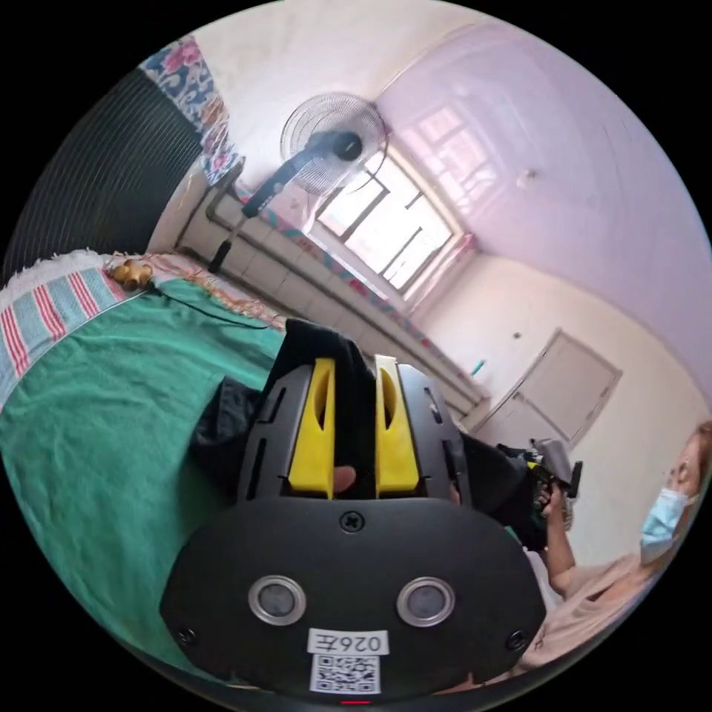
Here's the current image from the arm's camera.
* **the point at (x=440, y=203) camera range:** 3284 millimetres.
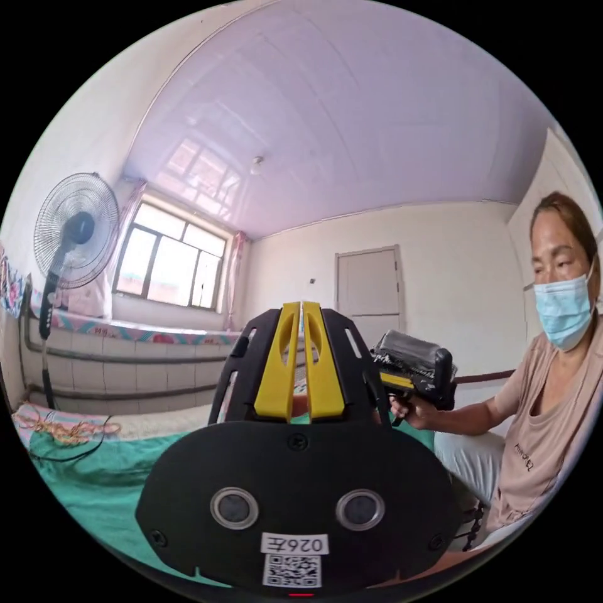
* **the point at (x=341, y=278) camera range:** 3740 millimetres.
